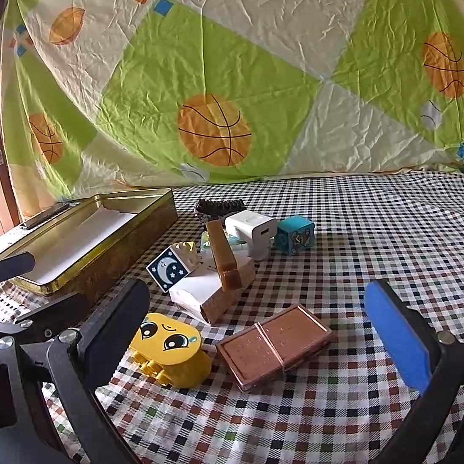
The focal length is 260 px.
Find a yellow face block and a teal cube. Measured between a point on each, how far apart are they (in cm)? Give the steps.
Yellow face block: at (168, 350), depth ≈ 14.0 cm
Teal cube: at (296, 233), depth ≈ 28.6 cm
Gap in the image plane ≈ 11.7 cm
Depth gap = 28.6 − 14.0 = 14.6 cm
Distance = √(gap in the image plane² + depth gap²) = √(11.7² + 14.6²) = 18.7 cm
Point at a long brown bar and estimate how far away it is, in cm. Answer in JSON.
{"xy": [221, 252], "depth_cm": 21.5}
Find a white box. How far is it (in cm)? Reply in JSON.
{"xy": [198, 290], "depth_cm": 20.6}
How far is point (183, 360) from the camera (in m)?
0.133
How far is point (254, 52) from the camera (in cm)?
45.5
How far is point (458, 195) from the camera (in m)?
0.376
